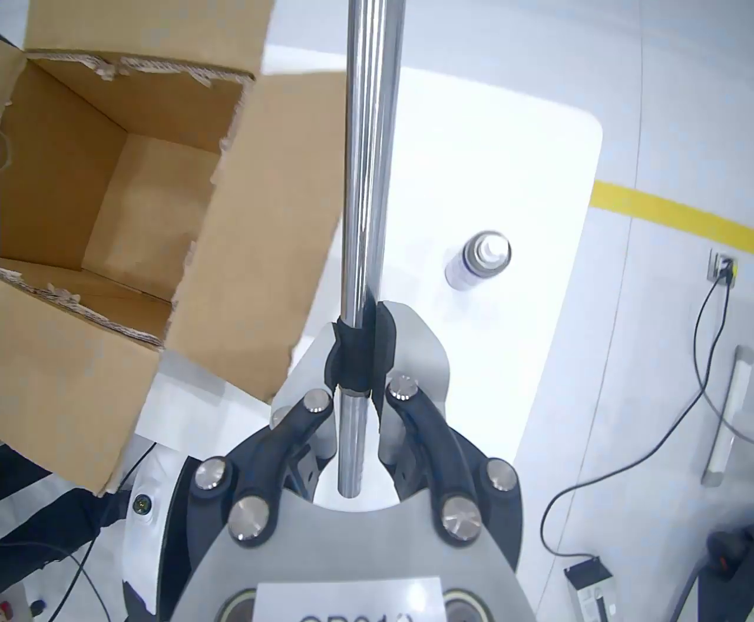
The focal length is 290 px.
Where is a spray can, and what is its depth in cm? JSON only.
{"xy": [483, 258], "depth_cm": 25.9}
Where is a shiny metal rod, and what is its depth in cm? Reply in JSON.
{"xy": [375, 22], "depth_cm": 7.2}
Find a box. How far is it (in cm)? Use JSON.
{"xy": [171, 187], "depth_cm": 39.3}
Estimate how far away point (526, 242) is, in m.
0.354
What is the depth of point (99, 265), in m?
0.400
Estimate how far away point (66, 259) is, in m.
0.383
